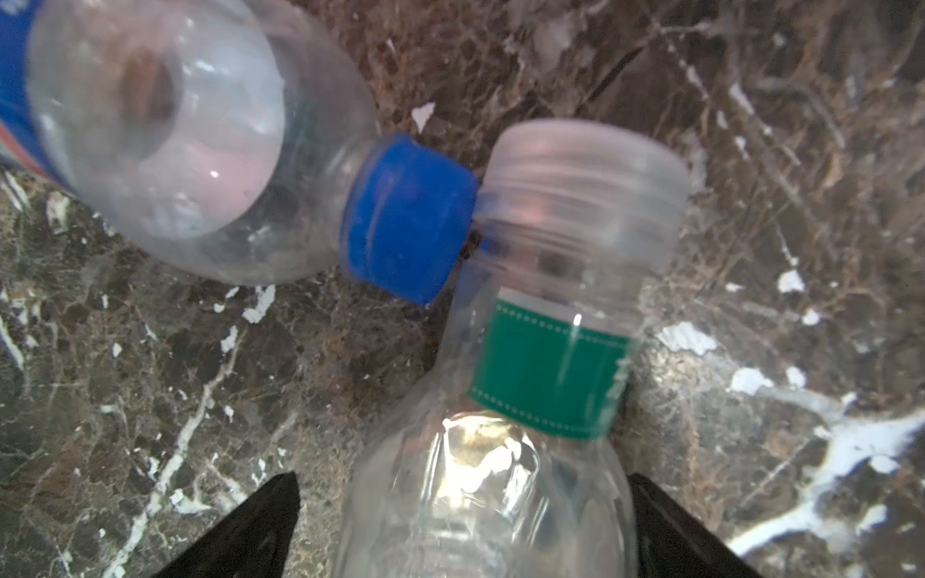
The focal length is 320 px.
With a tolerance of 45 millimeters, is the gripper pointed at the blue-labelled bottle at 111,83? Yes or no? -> No
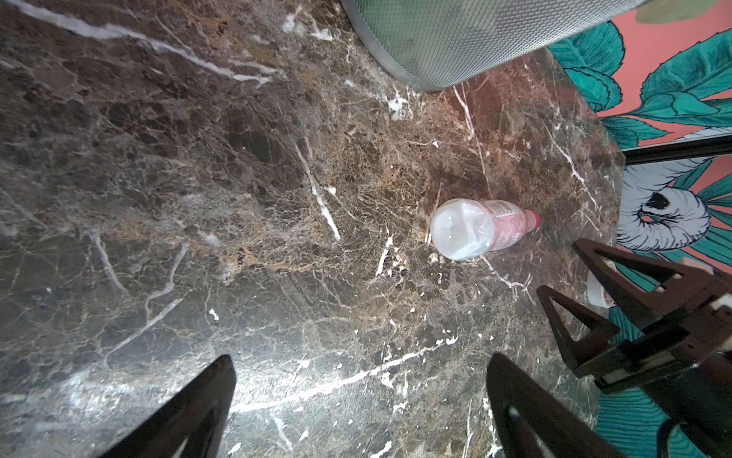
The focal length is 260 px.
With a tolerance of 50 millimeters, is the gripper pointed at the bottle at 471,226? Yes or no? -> No
